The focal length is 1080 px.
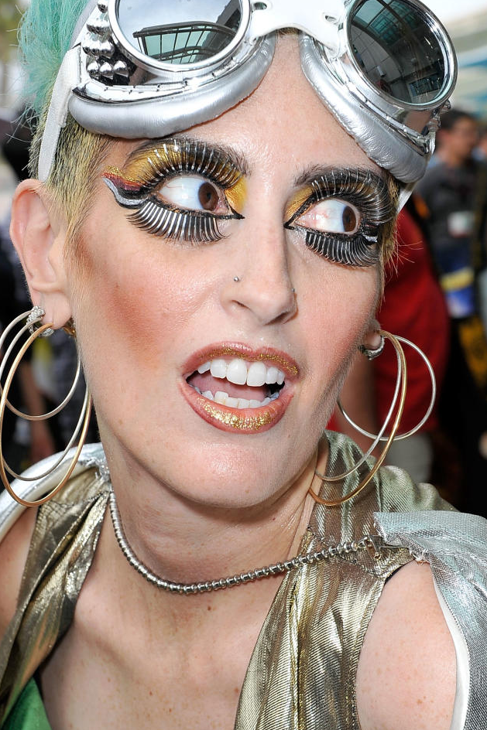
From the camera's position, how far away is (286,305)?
4.18 ft

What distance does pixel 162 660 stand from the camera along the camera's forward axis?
1613 mm

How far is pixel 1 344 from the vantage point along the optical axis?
1.60 metres

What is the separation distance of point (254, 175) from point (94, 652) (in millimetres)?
864

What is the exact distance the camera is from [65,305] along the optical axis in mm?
1532

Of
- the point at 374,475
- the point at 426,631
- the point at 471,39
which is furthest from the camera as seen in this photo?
the point at 471,39

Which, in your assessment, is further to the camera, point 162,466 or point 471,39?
point 471,39

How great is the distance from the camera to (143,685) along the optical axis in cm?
164

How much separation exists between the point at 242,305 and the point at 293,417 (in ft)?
0.54

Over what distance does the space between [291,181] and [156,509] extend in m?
0.49

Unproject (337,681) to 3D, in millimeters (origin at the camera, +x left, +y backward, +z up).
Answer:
(-114, -1315, -385)

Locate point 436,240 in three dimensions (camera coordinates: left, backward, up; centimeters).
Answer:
(-122, -679, 78)

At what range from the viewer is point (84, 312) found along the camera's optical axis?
1.43 metres

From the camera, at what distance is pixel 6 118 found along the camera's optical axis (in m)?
4.37

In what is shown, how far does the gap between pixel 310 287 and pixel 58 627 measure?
76 cm

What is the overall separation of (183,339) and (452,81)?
508mm

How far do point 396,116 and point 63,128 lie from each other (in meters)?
0.45

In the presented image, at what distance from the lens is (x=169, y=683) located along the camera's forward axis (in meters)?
1.60

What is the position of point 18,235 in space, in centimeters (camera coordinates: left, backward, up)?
(33, -160, 19)

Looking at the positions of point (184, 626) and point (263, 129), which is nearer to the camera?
point (263, 129)

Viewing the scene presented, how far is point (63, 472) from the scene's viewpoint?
184 centimetres

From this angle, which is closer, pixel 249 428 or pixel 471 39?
pixel 249 428

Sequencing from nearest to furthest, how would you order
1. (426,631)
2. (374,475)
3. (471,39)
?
(426,631)
(374,475)
(471,39)
